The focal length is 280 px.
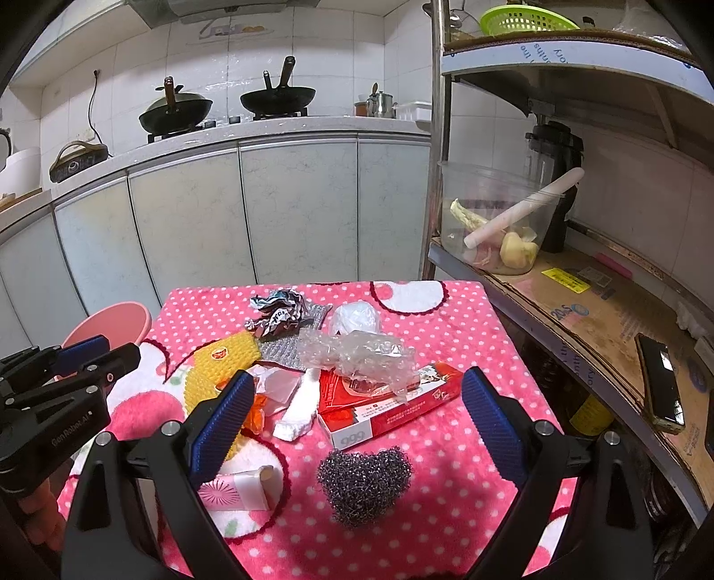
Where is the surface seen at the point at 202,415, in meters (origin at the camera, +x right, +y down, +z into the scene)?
(-0.051, 0.040, 0.074)

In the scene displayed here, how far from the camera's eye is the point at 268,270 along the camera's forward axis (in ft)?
3.115

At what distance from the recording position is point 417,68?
911mm

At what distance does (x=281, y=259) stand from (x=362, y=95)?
36.56 inches

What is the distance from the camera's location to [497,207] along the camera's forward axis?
0.440 m

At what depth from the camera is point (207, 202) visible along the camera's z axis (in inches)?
29.48

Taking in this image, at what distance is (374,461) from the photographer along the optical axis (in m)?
0.169

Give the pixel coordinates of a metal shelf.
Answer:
[569,363]

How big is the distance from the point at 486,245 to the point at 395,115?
2.908 ft

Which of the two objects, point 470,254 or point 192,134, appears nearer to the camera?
point 470,254

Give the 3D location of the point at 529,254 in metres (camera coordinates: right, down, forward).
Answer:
(0.291, -0.068, 0.399)

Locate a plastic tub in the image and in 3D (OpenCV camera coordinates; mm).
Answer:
[495, 223], at (245, -126, 436)

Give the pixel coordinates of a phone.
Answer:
(660, 383)

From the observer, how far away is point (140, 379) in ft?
0.807

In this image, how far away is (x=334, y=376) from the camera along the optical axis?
0.242 meters

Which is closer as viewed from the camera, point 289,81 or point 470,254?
point 470,254

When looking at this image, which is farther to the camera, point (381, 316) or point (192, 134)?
point (192, 134)

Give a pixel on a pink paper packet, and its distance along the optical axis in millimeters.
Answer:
(236,488), 136 millimeters

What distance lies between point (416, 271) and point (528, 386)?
989mm

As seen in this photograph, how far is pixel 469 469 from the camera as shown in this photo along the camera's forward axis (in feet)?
0.608

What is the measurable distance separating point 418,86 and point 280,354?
1.259 meters
